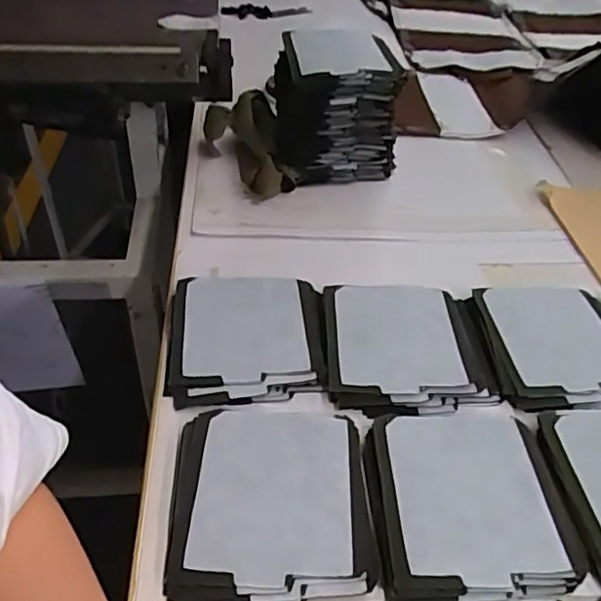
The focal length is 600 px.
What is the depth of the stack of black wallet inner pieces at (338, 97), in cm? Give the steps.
Endpoints: (338, 30), (338, 183)
Actual size ≈ 19.3 cm
Size in the image = 183 − 30 = 153 px
Depth = focal length × actual size ÷ size in the image = 600 × 19.3 ÷ 153 = 75.7 cm
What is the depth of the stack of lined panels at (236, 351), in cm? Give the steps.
Endpoints: (168, 345), (324, 345)
Actual size ≈ 14.0 cm
Size in the image = 324 − 168 = 156 px
Depth = focal length × actual size ÷ size in the image = 600 × 14.0 ÷ 156 = 53.8 cm
